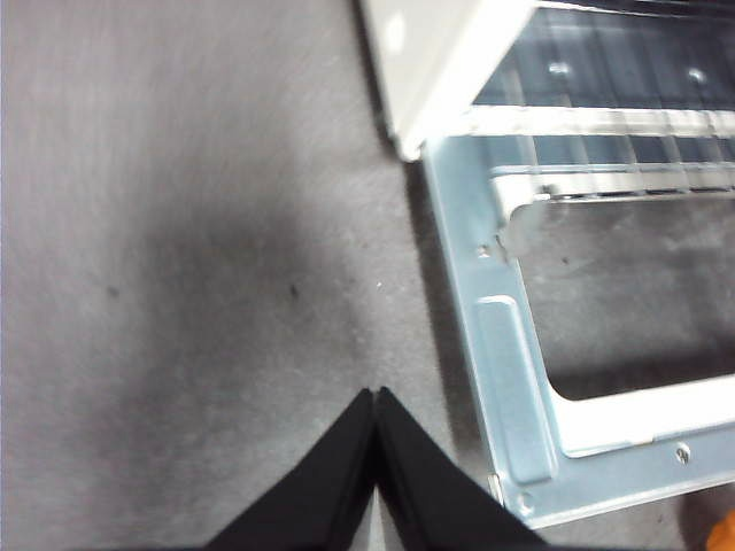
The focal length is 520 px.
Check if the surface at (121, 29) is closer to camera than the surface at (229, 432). nope
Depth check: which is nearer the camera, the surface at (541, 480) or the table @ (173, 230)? the surface at (541, 480)
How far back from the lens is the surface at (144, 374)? 21.0 cm
